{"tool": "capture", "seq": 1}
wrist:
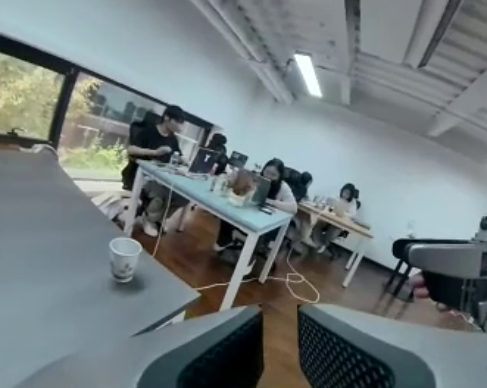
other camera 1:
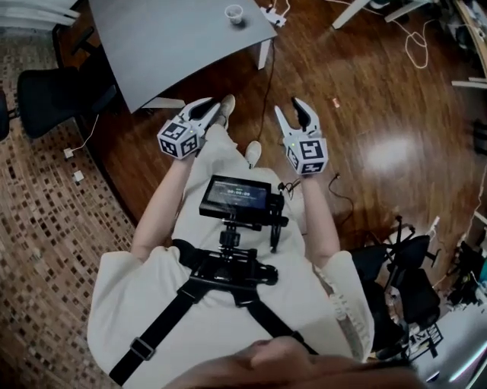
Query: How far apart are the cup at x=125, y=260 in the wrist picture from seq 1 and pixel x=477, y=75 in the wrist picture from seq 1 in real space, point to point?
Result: 336 centimeters.
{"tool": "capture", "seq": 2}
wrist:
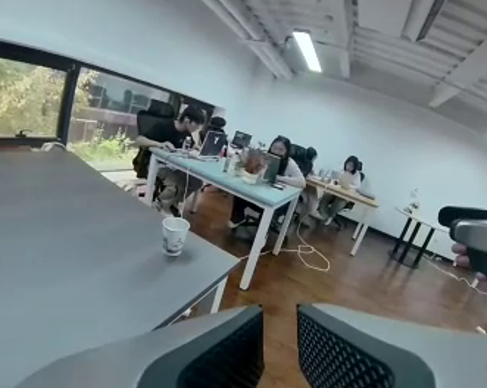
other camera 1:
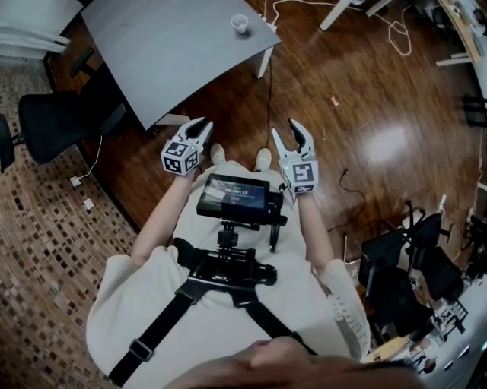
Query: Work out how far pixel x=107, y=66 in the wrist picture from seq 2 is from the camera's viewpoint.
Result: 203 centimeters.
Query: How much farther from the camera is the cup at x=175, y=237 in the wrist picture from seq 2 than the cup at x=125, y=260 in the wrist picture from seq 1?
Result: 10 centimeters.
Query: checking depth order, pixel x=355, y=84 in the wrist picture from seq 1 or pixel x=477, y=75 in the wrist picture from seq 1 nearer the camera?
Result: Pixel x=477, y=75 in the wrist picture from seq 1.
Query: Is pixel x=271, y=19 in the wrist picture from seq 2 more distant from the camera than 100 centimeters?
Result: Yep.
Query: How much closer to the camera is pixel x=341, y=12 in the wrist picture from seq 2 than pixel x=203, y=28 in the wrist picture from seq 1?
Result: 89 centimeters.
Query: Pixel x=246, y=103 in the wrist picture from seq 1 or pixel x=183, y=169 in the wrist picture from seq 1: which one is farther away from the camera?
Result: Pixel x=246, y=103 in the wrist picture from seq 1.
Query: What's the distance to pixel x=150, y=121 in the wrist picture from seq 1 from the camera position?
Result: 224 centimeters.
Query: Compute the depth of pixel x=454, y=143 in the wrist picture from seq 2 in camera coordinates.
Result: 294 centimeters.
